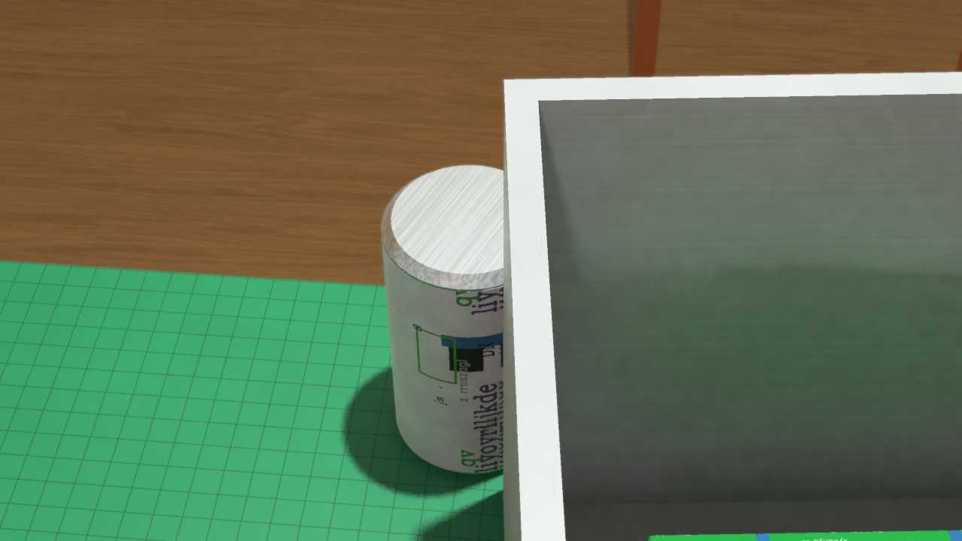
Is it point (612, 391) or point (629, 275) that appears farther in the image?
point (612, 391)

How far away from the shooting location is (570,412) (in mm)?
572

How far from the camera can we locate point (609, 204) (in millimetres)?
492

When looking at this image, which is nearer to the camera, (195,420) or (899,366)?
(899,366)

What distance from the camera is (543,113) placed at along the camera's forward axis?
0.46 m

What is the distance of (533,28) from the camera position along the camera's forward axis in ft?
6.42

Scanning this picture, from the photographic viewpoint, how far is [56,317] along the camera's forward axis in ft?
2.28

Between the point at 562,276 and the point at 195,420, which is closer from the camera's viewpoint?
the point at 562,276

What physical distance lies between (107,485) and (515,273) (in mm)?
290

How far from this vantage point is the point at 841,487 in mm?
611

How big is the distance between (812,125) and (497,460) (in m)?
0.22

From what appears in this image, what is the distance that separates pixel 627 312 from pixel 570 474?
3.88 inches

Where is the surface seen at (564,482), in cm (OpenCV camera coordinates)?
(3.4, 8.6, 60.6)

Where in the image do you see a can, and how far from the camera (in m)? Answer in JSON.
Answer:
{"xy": [448, 315], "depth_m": 0.556}

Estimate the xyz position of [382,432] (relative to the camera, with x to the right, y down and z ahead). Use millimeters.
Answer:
(-43, 70, 647)

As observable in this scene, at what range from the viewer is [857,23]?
1.96 meters

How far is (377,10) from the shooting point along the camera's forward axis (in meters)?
1.99

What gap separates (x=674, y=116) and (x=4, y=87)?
1576 mm
